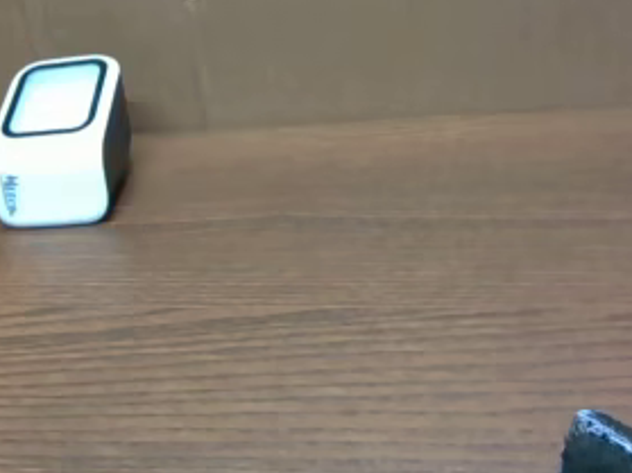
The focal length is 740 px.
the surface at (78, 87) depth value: 52.9 cm.
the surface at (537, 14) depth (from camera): 57.4 cm.
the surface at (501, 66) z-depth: 59.8 cm.
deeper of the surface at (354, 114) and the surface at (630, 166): The surface at (354, 114).
